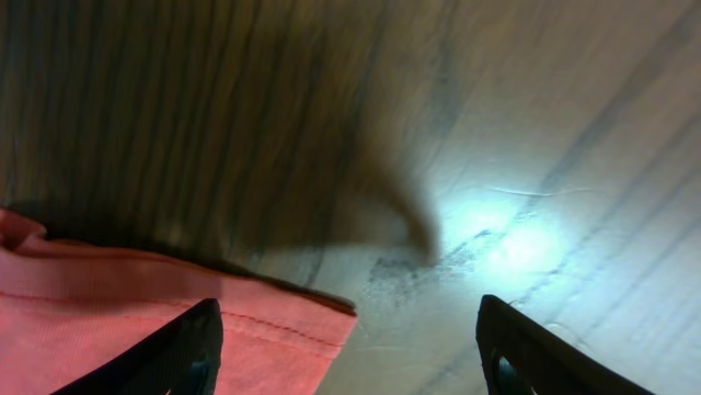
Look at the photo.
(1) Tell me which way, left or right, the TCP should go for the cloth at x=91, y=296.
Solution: left
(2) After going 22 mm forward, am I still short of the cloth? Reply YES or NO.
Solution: NO
